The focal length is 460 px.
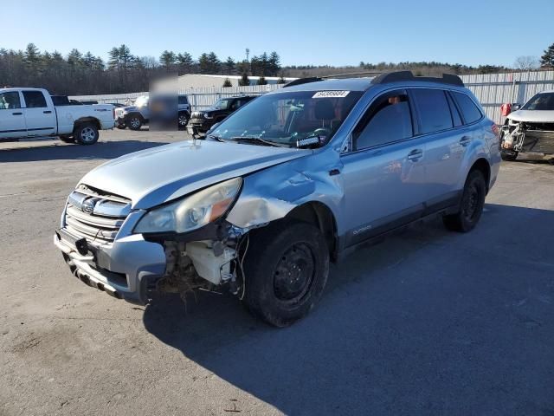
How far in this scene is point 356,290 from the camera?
413 cm

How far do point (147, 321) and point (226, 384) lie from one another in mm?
1053

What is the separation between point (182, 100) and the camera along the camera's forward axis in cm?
2589

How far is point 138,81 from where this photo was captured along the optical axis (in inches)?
821

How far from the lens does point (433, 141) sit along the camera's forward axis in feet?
15.8

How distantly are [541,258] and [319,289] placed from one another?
282cm

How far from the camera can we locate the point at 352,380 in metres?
2.84

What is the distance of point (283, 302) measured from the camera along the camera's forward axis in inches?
135

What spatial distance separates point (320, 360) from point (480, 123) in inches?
166

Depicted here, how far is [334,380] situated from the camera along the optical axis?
284 centimetres

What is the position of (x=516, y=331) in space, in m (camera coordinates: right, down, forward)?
(1.79, 0.93, 3.42)

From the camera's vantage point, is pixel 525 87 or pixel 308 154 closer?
pixel 308 154

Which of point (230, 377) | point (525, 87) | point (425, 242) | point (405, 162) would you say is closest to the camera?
point (230, 377)

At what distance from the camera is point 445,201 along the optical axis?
205 inches

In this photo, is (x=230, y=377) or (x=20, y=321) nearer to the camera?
(x=230, y=377)

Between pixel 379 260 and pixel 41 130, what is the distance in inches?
588

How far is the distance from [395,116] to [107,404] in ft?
11.2

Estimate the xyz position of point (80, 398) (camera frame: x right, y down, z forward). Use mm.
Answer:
(-1162, 1121, 2691)

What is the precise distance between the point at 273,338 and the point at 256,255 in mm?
659

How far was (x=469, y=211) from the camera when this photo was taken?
589 cm

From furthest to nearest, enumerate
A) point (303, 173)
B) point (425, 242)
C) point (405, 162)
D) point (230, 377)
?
point (425, 242)
point (405, 162)
point (303, 173)
point (230, 377)

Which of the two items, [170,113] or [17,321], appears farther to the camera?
[170,113]

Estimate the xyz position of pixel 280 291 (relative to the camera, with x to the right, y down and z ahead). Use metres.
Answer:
(0.02, 0.62, 3.40)
